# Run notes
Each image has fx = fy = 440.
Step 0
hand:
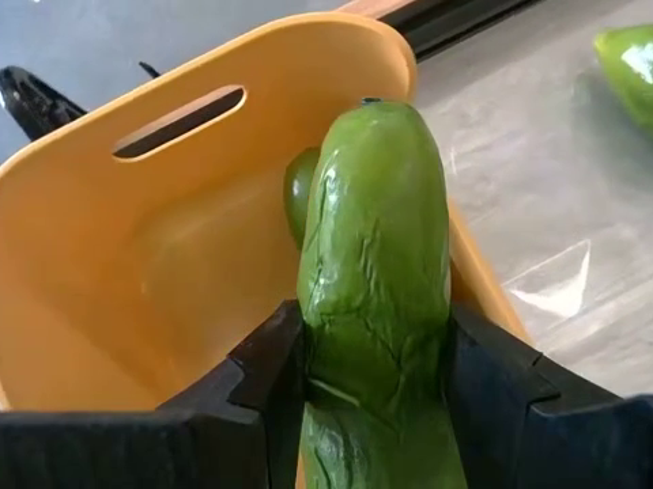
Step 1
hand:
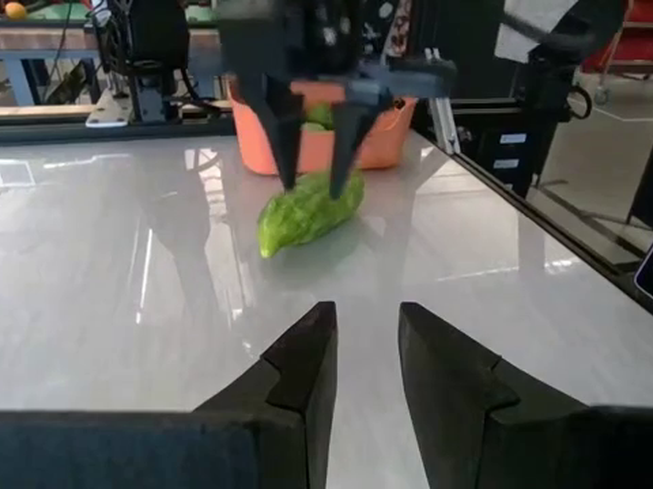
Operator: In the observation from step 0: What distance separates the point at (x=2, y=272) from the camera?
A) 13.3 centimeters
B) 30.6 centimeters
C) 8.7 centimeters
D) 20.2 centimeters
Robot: A
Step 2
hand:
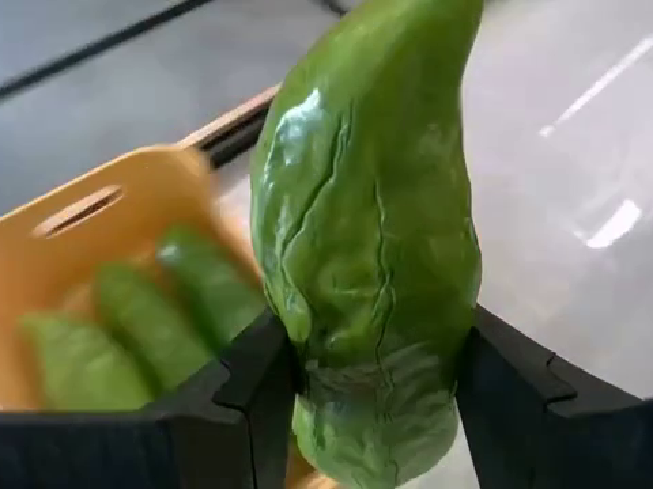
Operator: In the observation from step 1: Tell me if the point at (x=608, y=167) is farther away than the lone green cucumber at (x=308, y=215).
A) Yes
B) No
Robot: A
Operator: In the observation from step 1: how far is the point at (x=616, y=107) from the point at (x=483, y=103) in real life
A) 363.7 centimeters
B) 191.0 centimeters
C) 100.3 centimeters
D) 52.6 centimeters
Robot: A
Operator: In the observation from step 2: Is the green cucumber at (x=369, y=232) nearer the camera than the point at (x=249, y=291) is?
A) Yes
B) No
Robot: A
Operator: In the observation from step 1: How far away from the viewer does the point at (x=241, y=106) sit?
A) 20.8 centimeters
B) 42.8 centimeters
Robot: B
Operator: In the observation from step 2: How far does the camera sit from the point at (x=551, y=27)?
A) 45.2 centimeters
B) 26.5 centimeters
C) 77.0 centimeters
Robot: A
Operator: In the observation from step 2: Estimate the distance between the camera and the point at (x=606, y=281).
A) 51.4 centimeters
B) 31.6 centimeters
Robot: B
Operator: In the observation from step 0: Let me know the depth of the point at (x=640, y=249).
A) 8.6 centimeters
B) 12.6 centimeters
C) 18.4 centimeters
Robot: C
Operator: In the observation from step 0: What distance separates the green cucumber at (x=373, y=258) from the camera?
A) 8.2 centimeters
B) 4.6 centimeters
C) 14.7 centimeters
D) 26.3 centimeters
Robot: A
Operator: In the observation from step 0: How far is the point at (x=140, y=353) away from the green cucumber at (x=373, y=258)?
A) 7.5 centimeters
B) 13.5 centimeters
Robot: B
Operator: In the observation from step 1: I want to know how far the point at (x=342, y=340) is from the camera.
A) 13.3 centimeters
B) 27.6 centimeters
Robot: B
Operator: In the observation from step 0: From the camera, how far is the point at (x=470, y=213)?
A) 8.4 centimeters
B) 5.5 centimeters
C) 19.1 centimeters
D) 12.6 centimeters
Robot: C
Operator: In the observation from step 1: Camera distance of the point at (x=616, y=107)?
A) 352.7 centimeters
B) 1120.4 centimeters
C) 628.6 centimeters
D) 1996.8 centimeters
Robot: A
